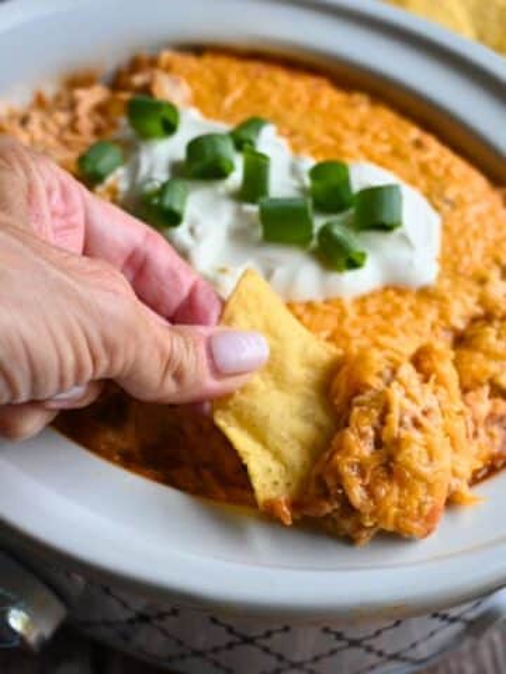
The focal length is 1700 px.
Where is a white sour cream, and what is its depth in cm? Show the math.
Location: (241, 229)
Edge pixels: (117, 173), (437, 268)
Size in the image = sqrt((437 - 117)^2 + (268 - 173)^2) = 334 px
Real size: about 9.2 cm
Distance from the camera = focal length * real size / size in the image = 1700 * 9.2 / 334 = 46.8 cm
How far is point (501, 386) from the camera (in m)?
0.438
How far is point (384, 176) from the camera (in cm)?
49.1
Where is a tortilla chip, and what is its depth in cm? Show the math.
Location: (279, 398)
Edge pixels: (253, 271), (287, 521)
Size in the image = sqrt((287 - 253)^2 + (521 - 271)^2) = 252 px
Real size: about 6.2 cm
Distance from the camera = focal length * real size / size in the image = 1700 * 6.2 / 252 = 41.8 cm
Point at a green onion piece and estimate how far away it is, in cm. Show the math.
Location: (287, 221)
Edge pixels: (260, 208), (312, 232)
Size in the image = sqrt((312 - 260)^2 + (232 - 208)^2) = 57 px
Real size: about 1.6 cm
Distance from the camera = focal length * real size / size in the image = 1700 * 1.6 / 57 = 47.7 cm
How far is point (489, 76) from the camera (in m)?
0.525
